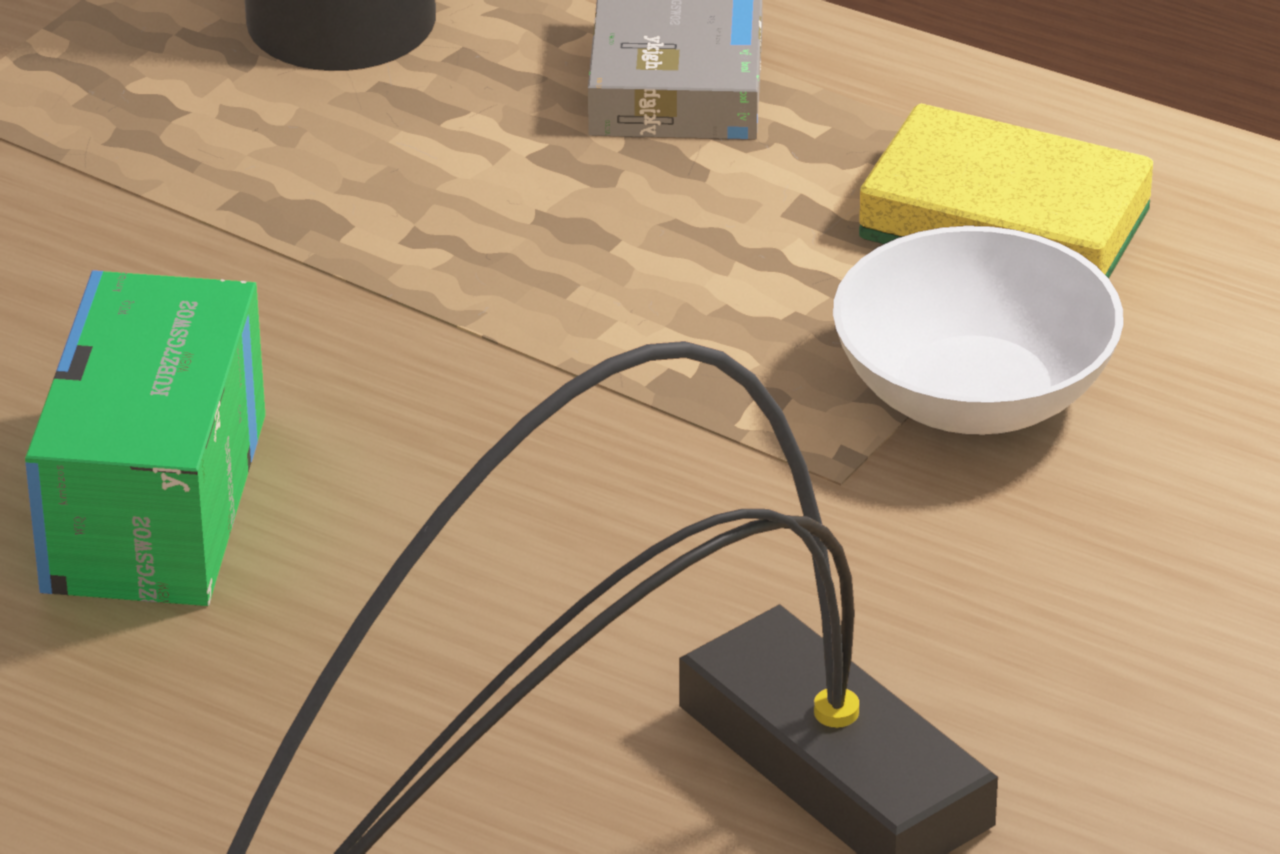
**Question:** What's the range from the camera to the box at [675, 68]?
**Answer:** roughly 2.2 meters

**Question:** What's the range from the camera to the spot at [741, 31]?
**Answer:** roughly 2.2 meters

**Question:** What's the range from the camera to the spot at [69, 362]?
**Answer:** roughly 1.9 meters

